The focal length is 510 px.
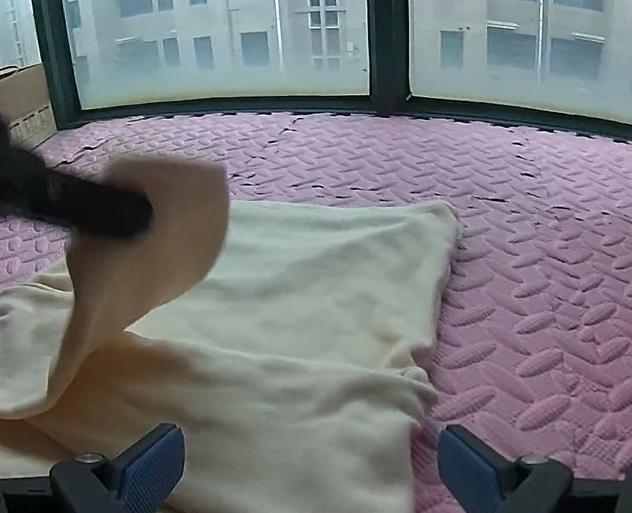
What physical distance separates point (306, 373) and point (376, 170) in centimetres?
32.8

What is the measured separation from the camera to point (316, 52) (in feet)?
2.474

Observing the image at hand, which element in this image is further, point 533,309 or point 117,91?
point 117,91

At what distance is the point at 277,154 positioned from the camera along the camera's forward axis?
0.572 m

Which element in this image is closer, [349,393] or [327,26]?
[349,393]

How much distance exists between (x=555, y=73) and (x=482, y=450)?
71.0cm

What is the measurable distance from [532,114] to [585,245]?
399 millimetres

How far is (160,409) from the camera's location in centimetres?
21.5

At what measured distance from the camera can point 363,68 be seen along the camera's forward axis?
0.746 meters

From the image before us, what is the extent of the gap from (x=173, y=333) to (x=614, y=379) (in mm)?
243

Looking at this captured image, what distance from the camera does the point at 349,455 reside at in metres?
0.180

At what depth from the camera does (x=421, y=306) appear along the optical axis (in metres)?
0.279

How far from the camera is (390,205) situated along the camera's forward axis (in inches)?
17.25

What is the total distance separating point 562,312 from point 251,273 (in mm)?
199

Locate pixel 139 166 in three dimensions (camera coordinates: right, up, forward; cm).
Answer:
(-5.9, 3.1, 16.4)

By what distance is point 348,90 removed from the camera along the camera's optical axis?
0.771 m

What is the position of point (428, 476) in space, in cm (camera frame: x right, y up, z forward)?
(4.6, -8.8, 19.1)

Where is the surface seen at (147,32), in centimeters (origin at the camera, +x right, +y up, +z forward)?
(-29.0, 39.7, 80.4)

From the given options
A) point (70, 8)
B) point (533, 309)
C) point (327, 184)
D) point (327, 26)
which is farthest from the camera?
point (70, 8)

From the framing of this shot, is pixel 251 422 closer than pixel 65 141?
Yes

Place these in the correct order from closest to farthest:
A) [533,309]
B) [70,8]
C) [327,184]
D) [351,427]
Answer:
[351,427] → [533,309] → [327,184] → [70,8]

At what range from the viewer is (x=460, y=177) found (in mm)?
486

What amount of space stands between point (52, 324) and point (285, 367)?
141 millimetres
